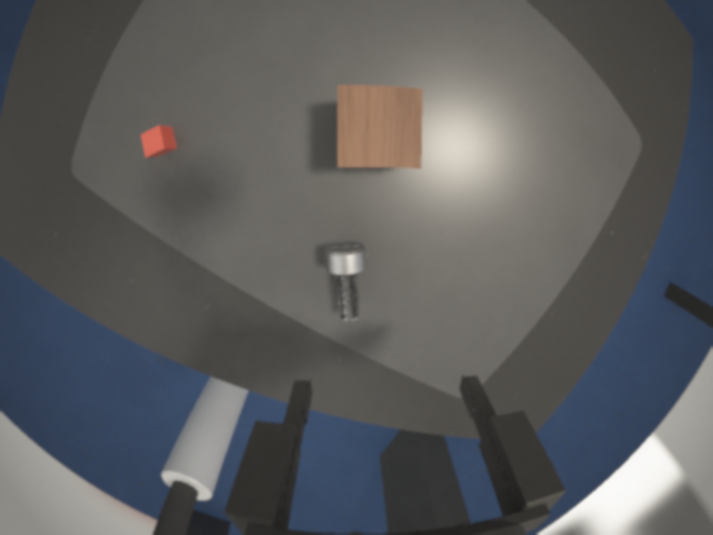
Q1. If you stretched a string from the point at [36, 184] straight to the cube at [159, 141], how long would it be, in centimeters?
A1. roughly 21.7 centimeters

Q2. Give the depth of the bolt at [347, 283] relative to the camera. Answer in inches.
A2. Roughly 8.5 inches from the viewpoint.

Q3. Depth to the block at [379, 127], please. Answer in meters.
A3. Around 0.156 meters.

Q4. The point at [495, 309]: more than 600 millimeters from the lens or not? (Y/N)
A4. N.

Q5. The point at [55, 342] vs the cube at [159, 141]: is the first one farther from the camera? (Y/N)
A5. Y.

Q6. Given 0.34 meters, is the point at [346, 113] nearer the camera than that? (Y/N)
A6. Y.

